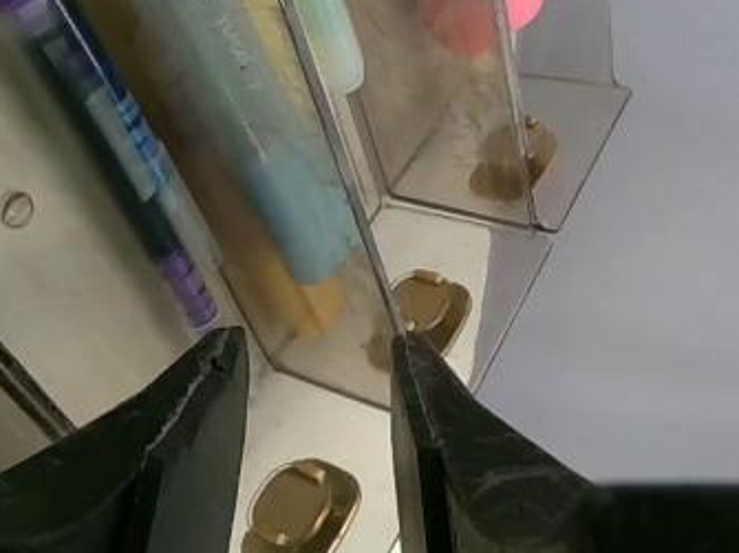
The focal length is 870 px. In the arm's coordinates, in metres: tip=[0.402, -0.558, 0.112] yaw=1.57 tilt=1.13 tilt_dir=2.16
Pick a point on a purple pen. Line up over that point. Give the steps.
Purple pen: at (89, 133)
Going straight down, the gripper lands at: (5, 263)
Error right in the picture ≈ 0.023 m
Error up in the picture ≈ 0.025 m
Picture right, in the arm's axes = (cos(yaw), sin(yaw)) = (cos(1.57), sin(1.57)) = (0.001, 1.000)
Picture up, in the arm's axes = (-sin(yaw), cos(yaw)) = (-1.000, 0.001)
Move = error right × picture right + error up × picture up = 0.023 × (0.001, 1.000) + 0.025 × (-1.000, 0.001) = (-0.025, 0.023) m
Goal = tip + move = (0.402, -0.558) + (-0.025, 0.023) = (0.377, -0.535) m
Length of the move = √((-0.025)² + 0.023²) = 0.034 m
Lined up before the move (within 0.02 m)? 0.034 ≥ 0.02, so no
